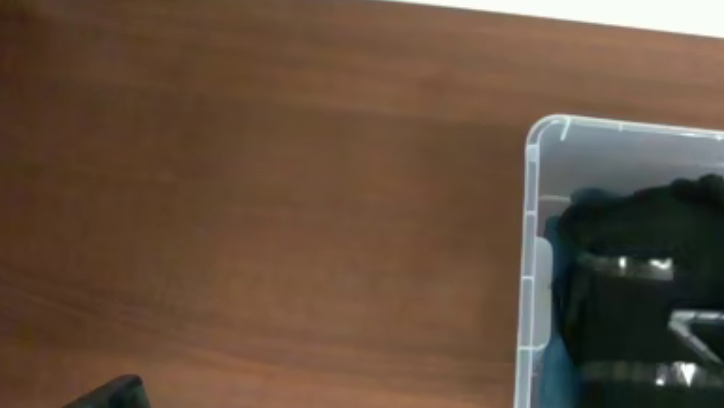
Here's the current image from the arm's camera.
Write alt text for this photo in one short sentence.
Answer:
A clear plastic bin holding dark fabric-like items sits on a brown wooden surface.
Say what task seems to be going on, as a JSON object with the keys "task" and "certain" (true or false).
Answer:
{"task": "putting dark fabric-like items into a plastic bin or taking them out", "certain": false}
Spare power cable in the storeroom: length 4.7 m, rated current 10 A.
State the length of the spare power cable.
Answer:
4.7 m
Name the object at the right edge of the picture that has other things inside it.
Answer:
A clear plastic bin
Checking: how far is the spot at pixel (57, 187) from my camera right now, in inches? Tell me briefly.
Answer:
Estimated at 26.1 in.
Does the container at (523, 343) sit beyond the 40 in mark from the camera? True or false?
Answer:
false
